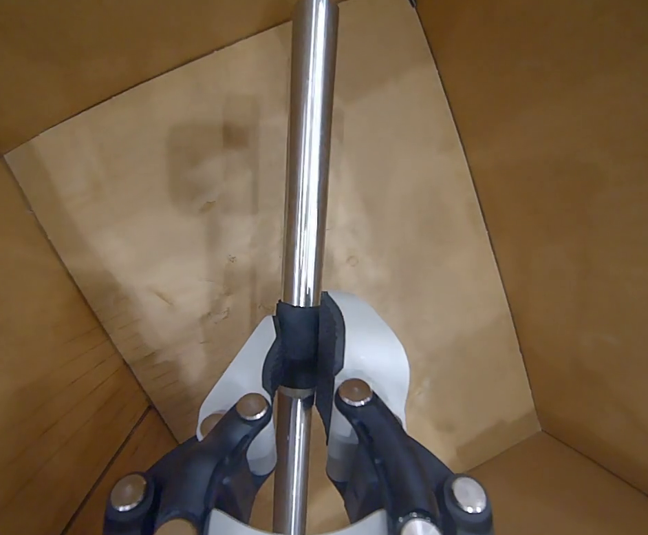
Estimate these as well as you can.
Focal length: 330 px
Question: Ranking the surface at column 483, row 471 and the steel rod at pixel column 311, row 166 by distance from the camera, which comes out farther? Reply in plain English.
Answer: Of the surface at column 483, row 471 and the steel rod at pixel column 311, row 166, the one with the larger depth is the surface at column 483, row 471.

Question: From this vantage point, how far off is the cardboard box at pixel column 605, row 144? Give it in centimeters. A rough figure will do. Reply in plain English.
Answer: The estimated depth of the cardboard box at pixel column 605, row 144 from the camera is 12 centimeters.

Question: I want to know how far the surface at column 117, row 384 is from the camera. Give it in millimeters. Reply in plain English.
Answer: The range from the camera to the surface at column 117, row 384 is 164 millimeters.

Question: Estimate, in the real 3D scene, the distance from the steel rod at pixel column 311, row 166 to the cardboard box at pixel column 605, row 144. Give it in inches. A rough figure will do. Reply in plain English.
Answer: Between the steel rod at pixel column 311, row 166 and the cardboard box at pixel column 605, row 144, the distance is 4 inches.

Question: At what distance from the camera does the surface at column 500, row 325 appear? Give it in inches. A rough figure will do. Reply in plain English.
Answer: Relative to the camera, the surface at column 500, row 325 sits at a depth of 9 inches.

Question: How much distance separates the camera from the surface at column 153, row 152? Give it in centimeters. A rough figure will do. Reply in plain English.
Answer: Seen from the camera, the surface at column 153, row 152 lies at a depth of 17 centimeters.

